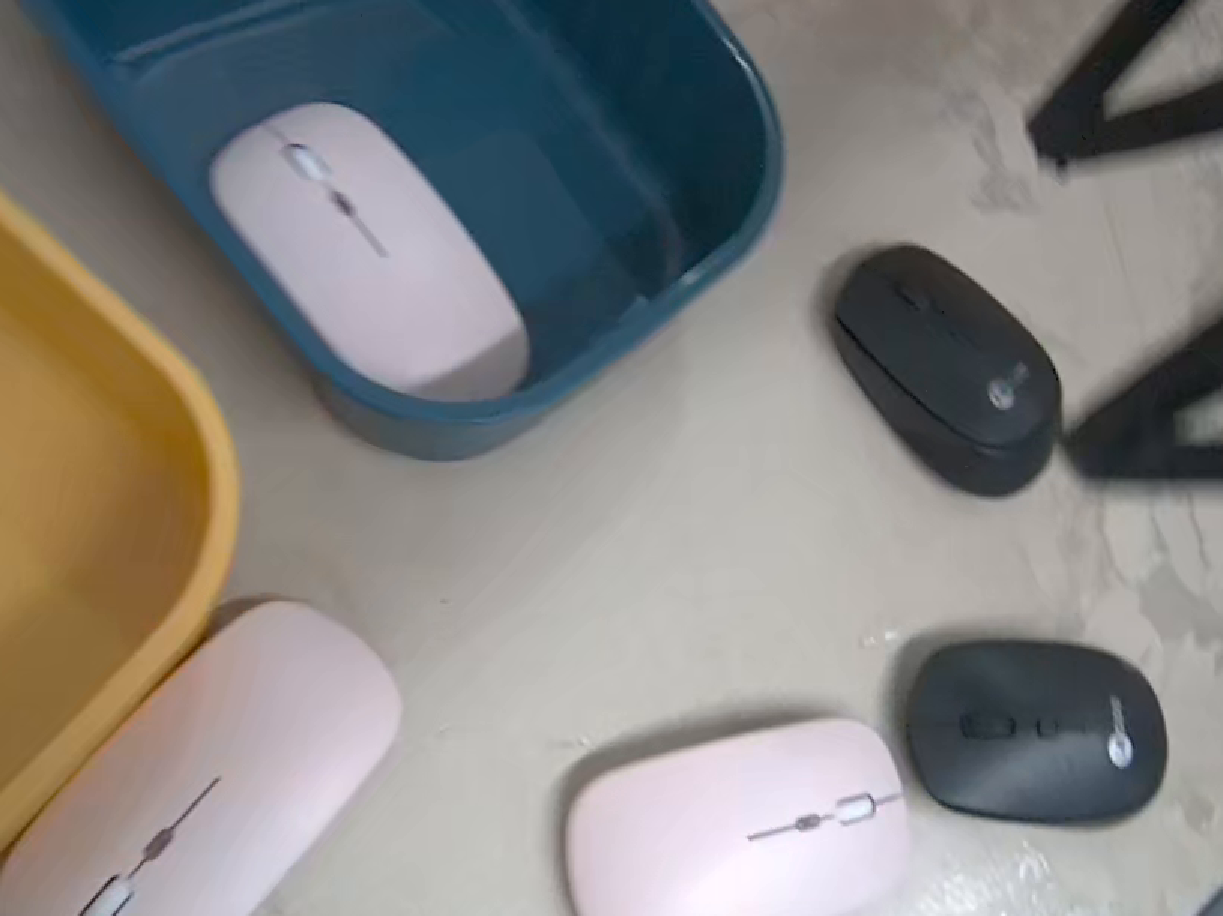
(1) Would pulling the black mouse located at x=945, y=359 to the right bring it closer to the centre of the photo?
A: no
B: yes
Solution: A: no
(2) Which direction, right or left, would you tug the black mouse to get it nearer the middle of the image?
A: right
B: left
Solution: B: left
